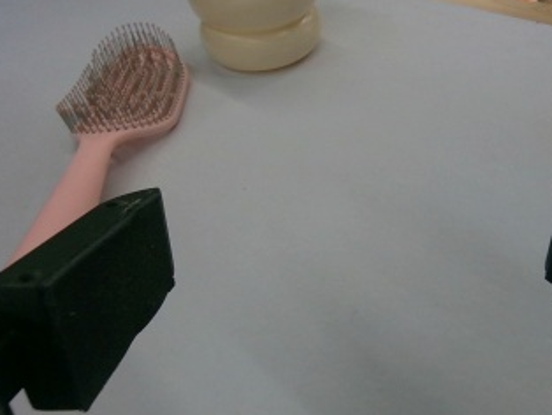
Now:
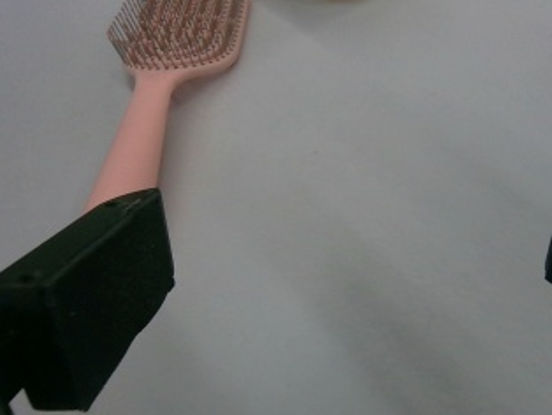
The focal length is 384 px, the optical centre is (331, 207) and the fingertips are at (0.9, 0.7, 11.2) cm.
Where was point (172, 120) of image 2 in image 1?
[112, 175]
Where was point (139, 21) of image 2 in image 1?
[87, 99]
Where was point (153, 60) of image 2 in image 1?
[98, 127]
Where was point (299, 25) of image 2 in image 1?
[232, 94]
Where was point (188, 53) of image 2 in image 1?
[130, 119]
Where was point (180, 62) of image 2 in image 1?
[122, 126]
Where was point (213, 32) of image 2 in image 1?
[154, 104]
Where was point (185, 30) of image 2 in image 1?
[129, 102]
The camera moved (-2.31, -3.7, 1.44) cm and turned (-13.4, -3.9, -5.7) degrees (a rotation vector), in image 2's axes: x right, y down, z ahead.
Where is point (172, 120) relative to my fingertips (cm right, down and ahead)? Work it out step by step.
Same point in image 1: (112, 175)
Lens distortion: small
With the camera's turn undone = (112, 175) rotated by (13.4, 3.9, 5.7) degrees = (144, 63)
Shift in y = 63 - 120 = -57 px
Pixels from centre = 63 - 207 = -144 px
Depth = (focal length * move down - pixels from centre * move ahead) / shift = (384 * (-3.7) - (-144) * 1.44) / (-57) = (-1420.8 - (-207.36)) / (-57) = -1213.44 / (-57) = 21.3 cm
Right of the camera = (x - centre x) * depth / focal length = (172 - 331) * 21.3 / 384 = -8.8 cm
Down from the camera = (y - centre y) * depth / focal length = (120 - 207) * 21.3 / 384 = -4.8 cm
Offset = (right, down, depth) - fingertips = (-8.8, -4.8, 21.3) - (0.9, 0.7, 11.2) = (-9.7, -5.5, 10.1) cm
Would the fingertips close on that exact spot? no
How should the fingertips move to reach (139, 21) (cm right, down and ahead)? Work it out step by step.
Same point in image 1: (87, 99)
Lens distortion: small
With the camera's turn undone = (87, 99) rotated by (13.4, 3.9, 5.7) degrees = (116, -25)
Shift in y = -25 - 21 = -46 px
Pixels from centre = -25 - 207 = -232 px
Depth = (focal length * move down - pixels from centre * move ahead) / shift = (384 * (-3.7) - (-232) * 1.44) / (-46) = (-1420.8 - (-334.08)) / (-46) = -1086.72 / (-46) = 23.6 cm
Right of the camera ~ -11.9 cm
Down from the camera ~ -11.6 cm
Offset = (right, down, depth) - fingertips = (-11.9, -11.6, 23.6) - (0.9, 0.7, 11.2) = (-12.8, -12.3, 12.4) cm
Would the fingertips close on that exact spot? no
